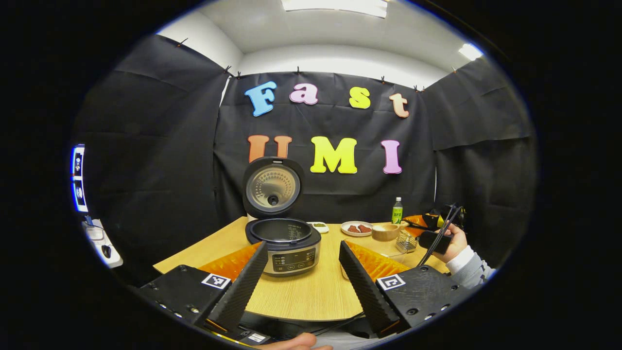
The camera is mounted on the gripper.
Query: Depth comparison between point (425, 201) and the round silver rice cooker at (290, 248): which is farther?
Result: Point (425, 201).
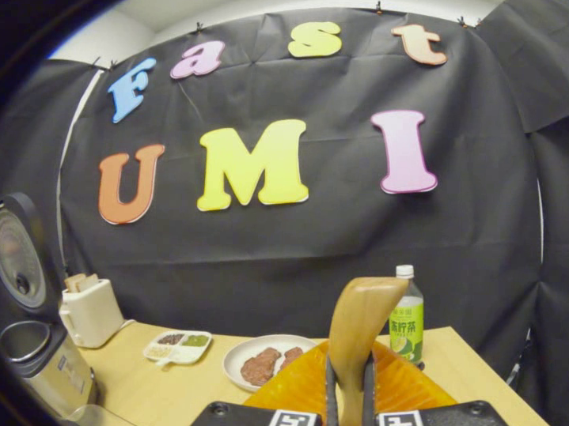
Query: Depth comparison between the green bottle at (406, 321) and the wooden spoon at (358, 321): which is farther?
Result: The green bottle.
